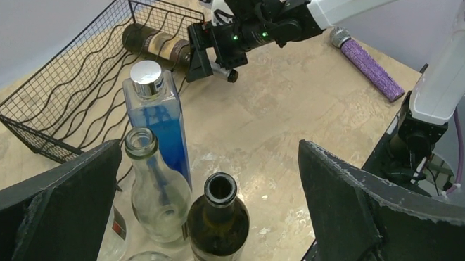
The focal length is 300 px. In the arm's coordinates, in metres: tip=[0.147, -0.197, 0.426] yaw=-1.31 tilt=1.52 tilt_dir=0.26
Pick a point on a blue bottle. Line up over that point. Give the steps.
Blue bottle: pixel (153, 105)
Going straight down, the gripper lands at: (211, 249)
Error right in the image ≈ -0.066 m
Error up in the image ≈ 0.126 m
Image right, in the arm's axes = (cos(yaw), sin(yaw)) = (cos(-1.31), sin(-1.31)) = (0.258, -0.966)
Image up, in the arm's axes = (-sin(yaw), cos(yaw)) = (0.966, 0.258)
Move = error right × image right + error up × image up = -0.066 × (0.258, -0.966) + 0.126 × (0.966, 0.258) = (0.105, 0.096) m
Target = tip + move = (0.147, -0.197) + (0.105, 0.096) = (0.252, -0.101) m
Length of the move = √(0.105² + 0.096²) = 0.142 m
Lined up already (within 0.02 m)? 0.142 ≥ 0.02, so no
